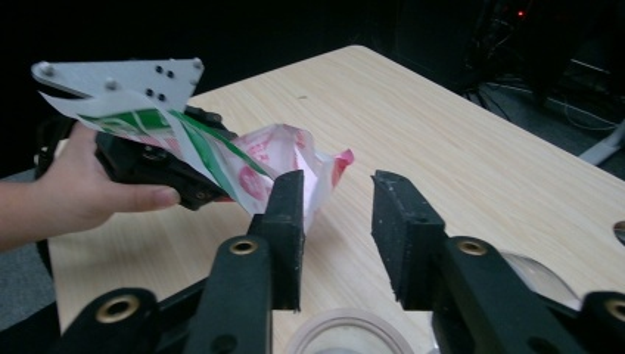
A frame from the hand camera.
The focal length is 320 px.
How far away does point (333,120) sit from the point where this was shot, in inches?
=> 19.3 in
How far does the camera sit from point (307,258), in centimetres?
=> 32.4 cm
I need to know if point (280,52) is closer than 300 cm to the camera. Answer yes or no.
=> yes
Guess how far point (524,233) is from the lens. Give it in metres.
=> 0.345 m
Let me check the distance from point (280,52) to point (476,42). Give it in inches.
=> 38.5 in
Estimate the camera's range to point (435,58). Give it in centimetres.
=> 154.3 cm
